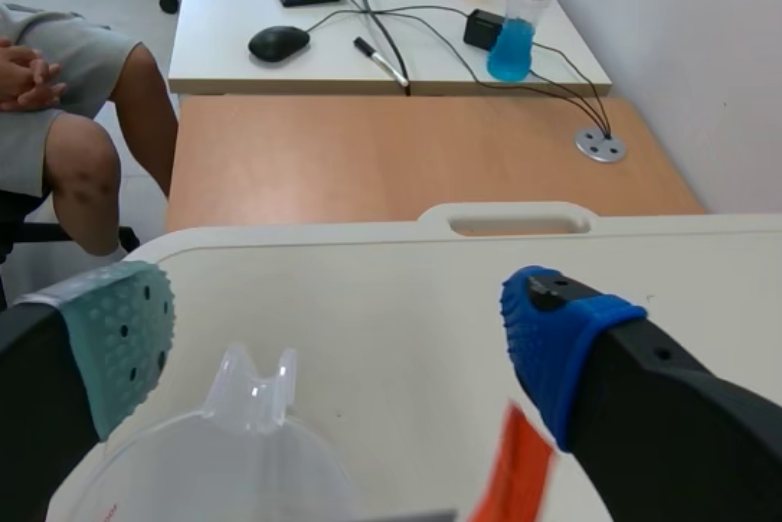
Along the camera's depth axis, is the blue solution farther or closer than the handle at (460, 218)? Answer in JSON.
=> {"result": "farther"}
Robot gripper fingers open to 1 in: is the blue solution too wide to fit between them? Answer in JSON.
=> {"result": true}
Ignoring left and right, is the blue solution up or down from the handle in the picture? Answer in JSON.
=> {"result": "up"}
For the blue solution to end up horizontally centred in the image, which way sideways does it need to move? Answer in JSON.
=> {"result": "left"}
